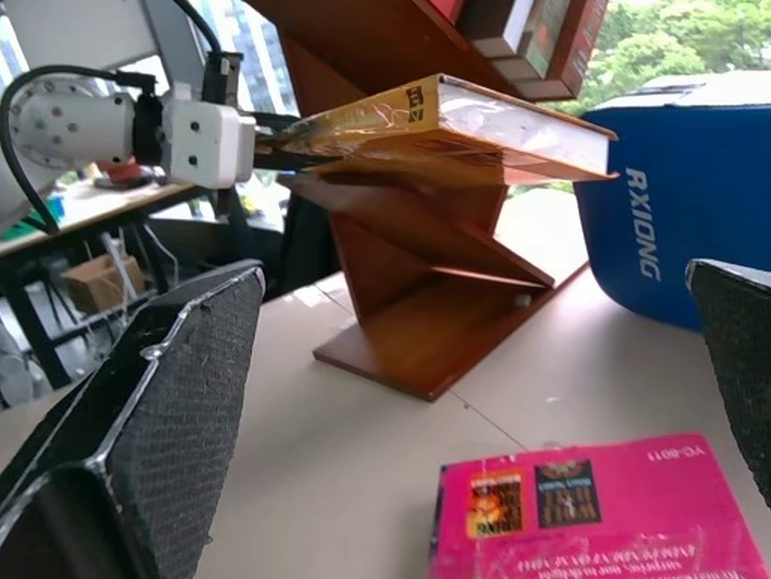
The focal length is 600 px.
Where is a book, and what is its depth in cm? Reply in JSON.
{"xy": [645, 507], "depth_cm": 28.8}
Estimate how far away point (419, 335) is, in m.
0.553
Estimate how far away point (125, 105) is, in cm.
40.5
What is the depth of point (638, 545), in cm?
27.0
